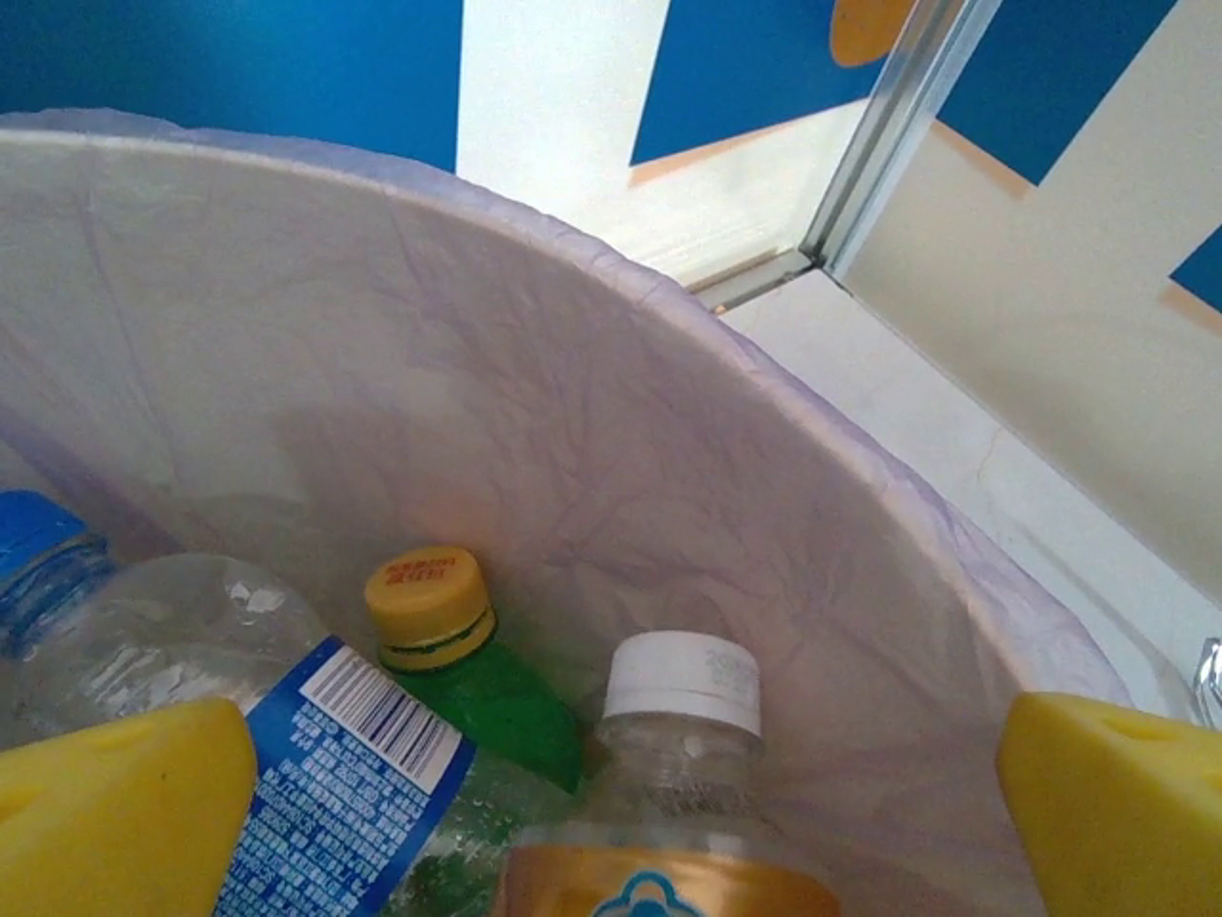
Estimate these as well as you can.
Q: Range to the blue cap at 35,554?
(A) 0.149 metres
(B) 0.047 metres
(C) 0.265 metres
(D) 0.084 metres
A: (A) 0.149 metres
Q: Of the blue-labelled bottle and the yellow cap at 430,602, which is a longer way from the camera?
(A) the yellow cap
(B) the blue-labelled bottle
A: (A) the yellow cap
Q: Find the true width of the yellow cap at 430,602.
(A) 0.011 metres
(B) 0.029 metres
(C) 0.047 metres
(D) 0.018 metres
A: (B) 0.029 metres
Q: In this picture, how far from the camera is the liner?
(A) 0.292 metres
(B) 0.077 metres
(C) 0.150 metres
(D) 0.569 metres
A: (C) 0.150 metres
